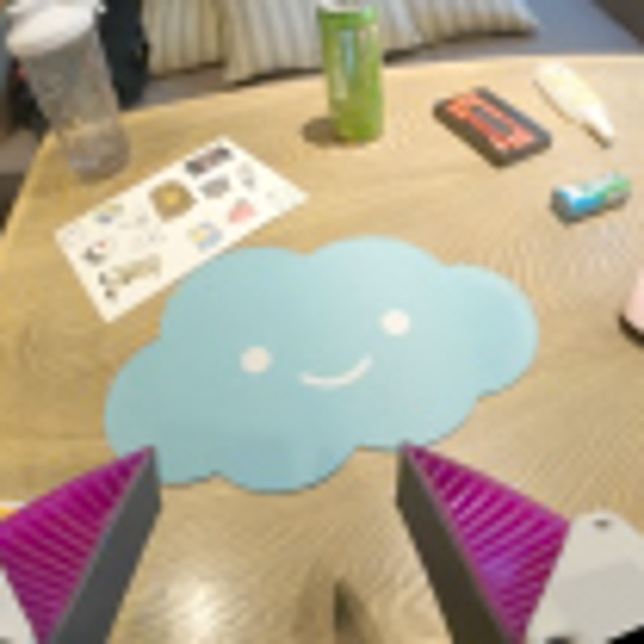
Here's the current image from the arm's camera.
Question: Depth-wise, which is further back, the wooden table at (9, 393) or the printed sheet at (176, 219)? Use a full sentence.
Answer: Between the wooden table at (9, 393) and the printed sheet at (176, 219), the one lying at greater depth is the printed sheet.

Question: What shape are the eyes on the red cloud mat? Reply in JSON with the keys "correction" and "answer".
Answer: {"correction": "The cloud mat is light blue, not red.", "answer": "round"}

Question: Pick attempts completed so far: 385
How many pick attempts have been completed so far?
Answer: 385 pick attempts

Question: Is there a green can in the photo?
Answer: Yes, there is.

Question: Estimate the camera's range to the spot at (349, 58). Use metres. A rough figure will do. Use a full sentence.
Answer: The distance from the camera to the spot at (349, 58) is 0.47 meters.

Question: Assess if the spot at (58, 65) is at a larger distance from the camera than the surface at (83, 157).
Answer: No.

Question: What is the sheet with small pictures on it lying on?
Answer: The wooden table

